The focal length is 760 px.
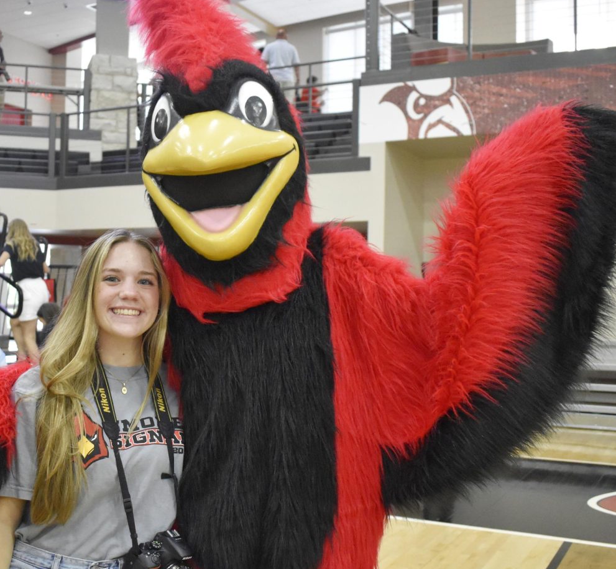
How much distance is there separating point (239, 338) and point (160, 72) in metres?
0.58

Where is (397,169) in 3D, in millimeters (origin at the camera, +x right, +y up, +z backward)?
(937, 1199, -7952)

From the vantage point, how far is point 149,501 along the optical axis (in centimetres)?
136

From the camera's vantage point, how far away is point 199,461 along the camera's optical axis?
1.41 m

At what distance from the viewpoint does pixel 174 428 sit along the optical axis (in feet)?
4.69

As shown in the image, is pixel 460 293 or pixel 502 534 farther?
pixel 502 534

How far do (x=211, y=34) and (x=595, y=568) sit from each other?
3.19m

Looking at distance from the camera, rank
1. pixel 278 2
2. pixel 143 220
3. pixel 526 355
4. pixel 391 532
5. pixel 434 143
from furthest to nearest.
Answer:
pixel 278 2, pixel 143 220, pixel 434 143, pixel 391 532, pixel 526 355

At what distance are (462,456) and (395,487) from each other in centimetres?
16

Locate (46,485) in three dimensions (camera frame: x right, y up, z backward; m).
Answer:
(-0.45, -0.35, -1.30)

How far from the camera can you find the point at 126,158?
9987 mm

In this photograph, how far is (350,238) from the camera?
157 centimetres

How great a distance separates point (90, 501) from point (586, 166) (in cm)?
108

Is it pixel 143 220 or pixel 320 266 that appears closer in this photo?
pixel 320 266

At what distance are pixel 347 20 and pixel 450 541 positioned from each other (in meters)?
12.7

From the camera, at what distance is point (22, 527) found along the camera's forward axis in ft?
4.44

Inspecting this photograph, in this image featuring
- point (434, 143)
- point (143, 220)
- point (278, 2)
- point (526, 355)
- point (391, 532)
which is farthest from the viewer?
point (278, 2)

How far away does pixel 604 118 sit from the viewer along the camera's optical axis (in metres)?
1.39

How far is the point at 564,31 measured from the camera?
11.2 m

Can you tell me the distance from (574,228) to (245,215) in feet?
1.98

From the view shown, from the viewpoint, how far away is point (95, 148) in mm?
10798

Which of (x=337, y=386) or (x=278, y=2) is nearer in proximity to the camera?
(x=337, y=386)

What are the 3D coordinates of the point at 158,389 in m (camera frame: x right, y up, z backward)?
(-0.29, -0.20, -1.46)
